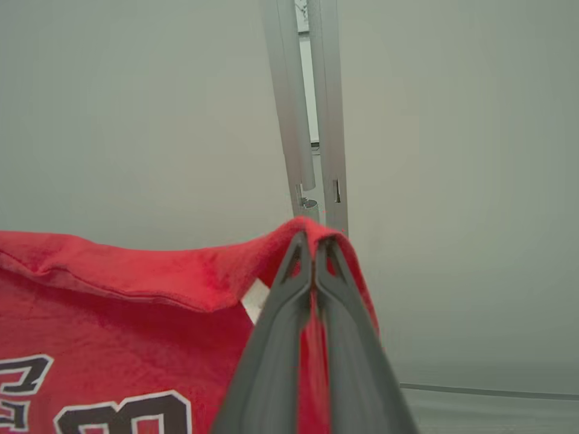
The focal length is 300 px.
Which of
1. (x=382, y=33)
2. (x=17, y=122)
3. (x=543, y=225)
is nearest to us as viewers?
(x=382, y=33)

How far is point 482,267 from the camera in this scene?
42.4cm

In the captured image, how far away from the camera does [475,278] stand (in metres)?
0.433

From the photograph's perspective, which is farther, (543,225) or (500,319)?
(500,319)

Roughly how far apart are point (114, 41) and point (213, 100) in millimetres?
134

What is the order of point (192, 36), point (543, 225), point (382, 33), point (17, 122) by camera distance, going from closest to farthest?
point (382, 33) → point (192, 36) → point (543, 225) → point (17, 122)

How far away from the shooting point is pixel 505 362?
1.629ft

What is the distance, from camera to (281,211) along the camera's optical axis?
43.3 cm

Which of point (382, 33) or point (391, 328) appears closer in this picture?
point (382, 33)

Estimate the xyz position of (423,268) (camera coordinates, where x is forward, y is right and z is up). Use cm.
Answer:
(44.0, 20.2, -7.8)

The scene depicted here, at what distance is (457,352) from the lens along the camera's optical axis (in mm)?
505

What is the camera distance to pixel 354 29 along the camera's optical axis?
1.030ft

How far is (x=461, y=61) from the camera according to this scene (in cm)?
31.3

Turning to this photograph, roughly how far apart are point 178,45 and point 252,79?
0.094 metres

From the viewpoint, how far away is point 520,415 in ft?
1.047

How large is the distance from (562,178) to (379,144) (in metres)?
0.235

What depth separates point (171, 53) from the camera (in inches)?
14.01

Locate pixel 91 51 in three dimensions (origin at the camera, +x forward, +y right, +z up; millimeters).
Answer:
(365, -242, 203)

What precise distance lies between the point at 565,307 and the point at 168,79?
658 millimetres

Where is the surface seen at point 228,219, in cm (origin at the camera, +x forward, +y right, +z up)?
(45.0, -9.1, -0.3)

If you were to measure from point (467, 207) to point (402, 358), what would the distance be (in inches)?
12.36

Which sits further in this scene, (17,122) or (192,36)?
(17,122)

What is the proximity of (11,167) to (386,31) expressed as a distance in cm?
56.5
